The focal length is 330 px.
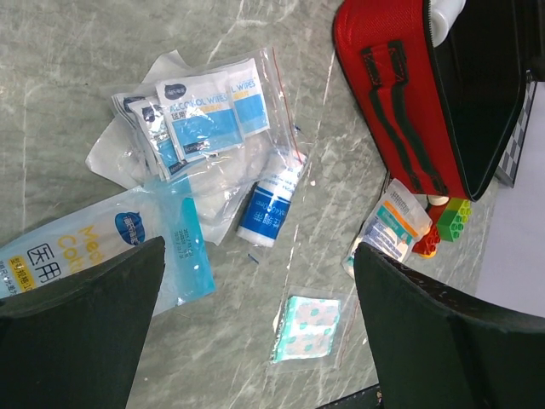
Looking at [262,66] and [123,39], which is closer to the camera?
[123,39]

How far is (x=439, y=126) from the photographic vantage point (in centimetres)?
30.7

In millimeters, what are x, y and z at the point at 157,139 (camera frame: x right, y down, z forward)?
(-67, -40, 195)

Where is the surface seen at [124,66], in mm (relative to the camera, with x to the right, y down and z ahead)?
(-90, -87, 203)

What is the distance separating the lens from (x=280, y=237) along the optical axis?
312 millimetres

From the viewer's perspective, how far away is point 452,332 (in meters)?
0.067

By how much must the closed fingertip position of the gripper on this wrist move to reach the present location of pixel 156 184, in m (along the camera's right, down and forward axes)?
(-0.065, -0.031, 0.057)

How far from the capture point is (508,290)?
27.91 inches

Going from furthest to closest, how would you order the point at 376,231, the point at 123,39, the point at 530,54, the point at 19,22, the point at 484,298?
1. the point at 484,298
2. the point at 530,54
3. the point at 376,231
4. the point at 123,39
5. the point at 19,22

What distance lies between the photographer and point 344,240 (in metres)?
0.376

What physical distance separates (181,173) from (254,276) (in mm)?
130

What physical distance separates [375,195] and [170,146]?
10.91 inches

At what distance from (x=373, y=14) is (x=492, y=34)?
0.803 ft

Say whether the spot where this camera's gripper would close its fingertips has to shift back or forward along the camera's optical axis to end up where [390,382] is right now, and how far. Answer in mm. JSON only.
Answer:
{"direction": "back", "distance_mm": 47}

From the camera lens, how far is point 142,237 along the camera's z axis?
0.206 meters

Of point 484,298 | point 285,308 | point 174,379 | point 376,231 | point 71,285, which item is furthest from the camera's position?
point 484,298

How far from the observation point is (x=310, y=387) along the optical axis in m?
0.377

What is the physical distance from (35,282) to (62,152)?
7.3 cm

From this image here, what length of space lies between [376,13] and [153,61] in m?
0.191

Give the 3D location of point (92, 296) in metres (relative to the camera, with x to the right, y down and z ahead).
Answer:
(-0.048, 0.024, 0.089)

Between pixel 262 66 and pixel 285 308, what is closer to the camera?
pixel 262 66

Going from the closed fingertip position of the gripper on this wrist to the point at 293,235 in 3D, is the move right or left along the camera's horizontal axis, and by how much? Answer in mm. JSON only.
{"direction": "right", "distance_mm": 27}

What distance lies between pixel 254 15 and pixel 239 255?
0.630ft

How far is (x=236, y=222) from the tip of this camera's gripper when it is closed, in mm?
130

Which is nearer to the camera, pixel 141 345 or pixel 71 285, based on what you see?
pixel 71 285

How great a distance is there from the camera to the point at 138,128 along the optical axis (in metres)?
0.193

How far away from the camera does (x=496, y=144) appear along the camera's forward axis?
1.369 ft
